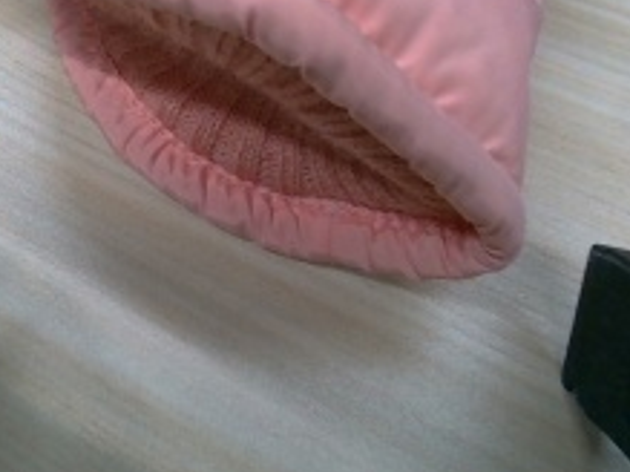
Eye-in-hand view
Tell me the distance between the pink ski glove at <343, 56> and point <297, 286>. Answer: 0.045 meters
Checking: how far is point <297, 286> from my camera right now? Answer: 0.106 meters
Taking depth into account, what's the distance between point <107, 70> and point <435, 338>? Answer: 0.076 meters
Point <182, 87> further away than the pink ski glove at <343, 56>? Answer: Yep
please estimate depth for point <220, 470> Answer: 0.092 meters
